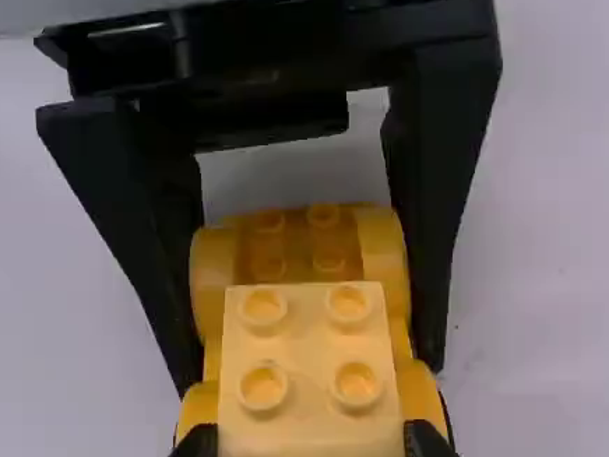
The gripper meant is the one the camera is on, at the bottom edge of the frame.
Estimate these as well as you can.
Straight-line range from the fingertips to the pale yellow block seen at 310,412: 7 millimeters.
